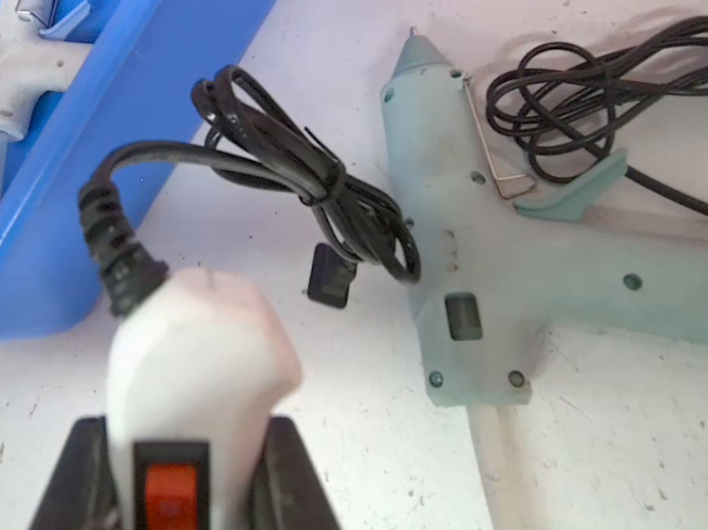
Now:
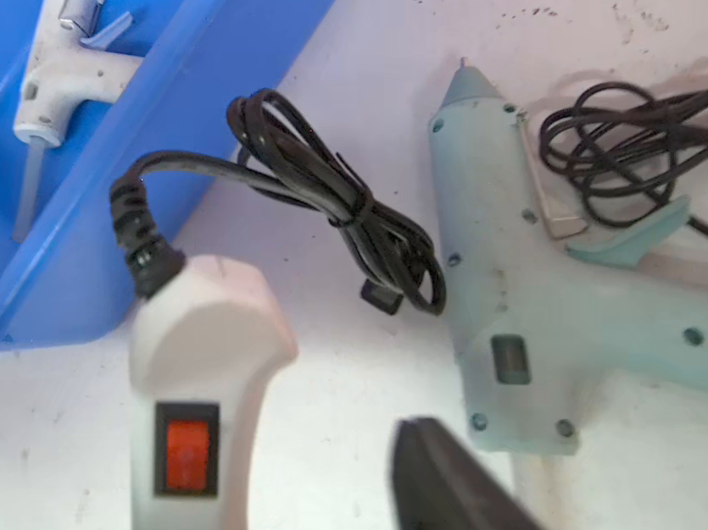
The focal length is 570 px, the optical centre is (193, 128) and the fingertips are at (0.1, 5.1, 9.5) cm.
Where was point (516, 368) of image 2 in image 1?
[470, 324]
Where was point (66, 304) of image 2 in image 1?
[31, 295]
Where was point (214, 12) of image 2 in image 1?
out of view
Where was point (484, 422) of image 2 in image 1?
[441, 379]
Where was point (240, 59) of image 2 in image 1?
[197, 41]
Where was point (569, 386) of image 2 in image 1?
[519, 338]
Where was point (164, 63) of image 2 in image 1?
[115, 47]
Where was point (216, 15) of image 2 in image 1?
out of view
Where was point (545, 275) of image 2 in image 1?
[495, 233]
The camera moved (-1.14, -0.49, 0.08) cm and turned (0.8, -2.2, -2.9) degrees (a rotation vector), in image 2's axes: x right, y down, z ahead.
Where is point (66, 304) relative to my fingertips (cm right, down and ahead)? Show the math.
Same point in image 1: (31, 295)
Lens distortion: small
With the camera's turn undone = (31, 295) rotated by (-0.8, 2.2, 2.9) degrees = (45, 294)
Parallax in x = 45 − 66 = -21 px
Pixels from centre = 45 − 193 = -148 px
Depth = (focal length × move right − pixels from centre × move ahead) / parallax = (570 × (-1.14) − (-148) × 0.08) / (-21) = (-649.8 − (-11.84)) / (-21) = -637.96 / (-21) = 30.4 cm
Right of the camera ≈ -6.8 cm
Down from the camera ≈ 8.8 cm
Offset = (right, down, depth) − fingertips = (-6.8, 8.8, 30.4) − (0.1, 5.1, 9.5) = (-6.9, 3.7, 20.9) cm
If I closed now, would that point be between the fingertips? no
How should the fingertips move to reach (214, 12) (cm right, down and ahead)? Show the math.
Same point in image 1: out of view, so can't triangulate
Depth ≈ 27.2 cm
Right of the camera ≈ 1.0 cm
Down from the camera ≈ -5.2 cm
Offset = (right, down, depth) − fingertips = (1.0, -5.2, 27.2) − (0.1, 5.1, 9.5) = (0.9, -10.3, 17.7) cm
If I closed now, would that point be between the fingertips? no
